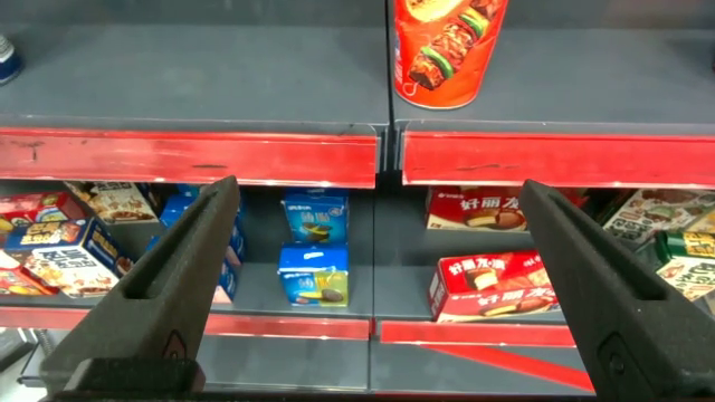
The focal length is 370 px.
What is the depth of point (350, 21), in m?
0.36
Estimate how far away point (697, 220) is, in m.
0.56
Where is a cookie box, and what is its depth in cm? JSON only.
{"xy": [68, 251], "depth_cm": 51.4}
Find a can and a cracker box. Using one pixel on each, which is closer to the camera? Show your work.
Can: pixel (448, 28), depth ≈ 22.6 cm
Cracker box: pixel (487, 285), depth ≈ 50.7 cm
Depths: 22.6 < 50.7
Closer: can
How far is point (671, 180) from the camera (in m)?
0.27
